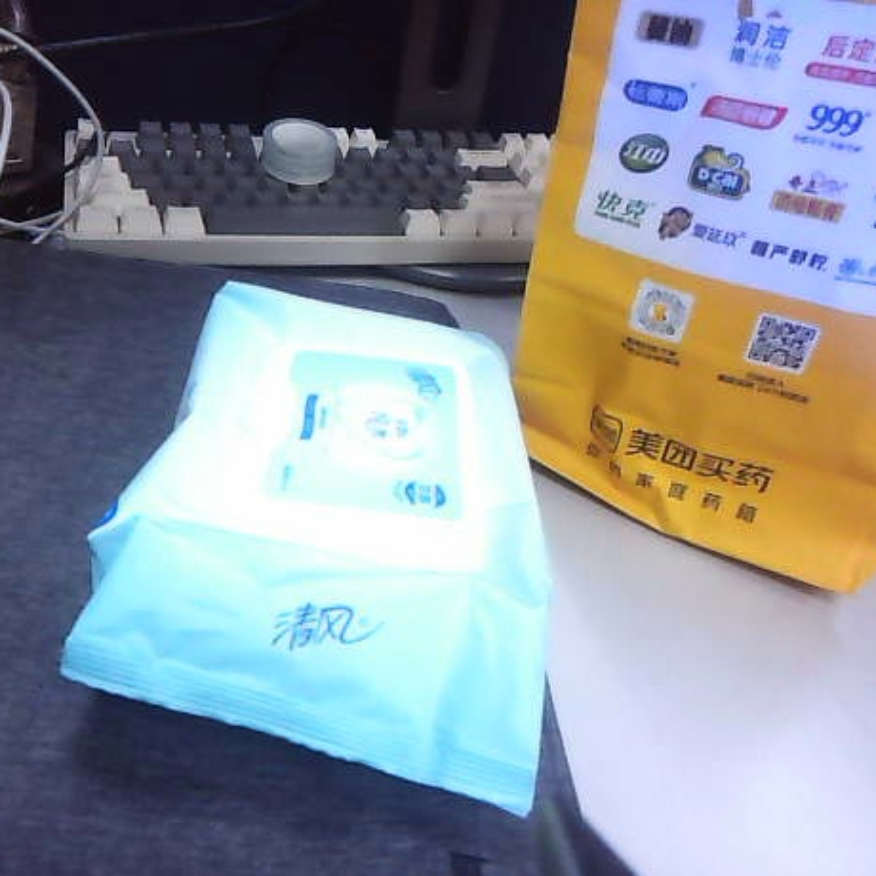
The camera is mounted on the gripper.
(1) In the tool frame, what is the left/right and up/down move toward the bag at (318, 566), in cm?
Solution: right by 0.5; down by 5.4
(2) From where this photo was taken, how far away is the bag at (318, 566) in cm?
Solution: 22.4
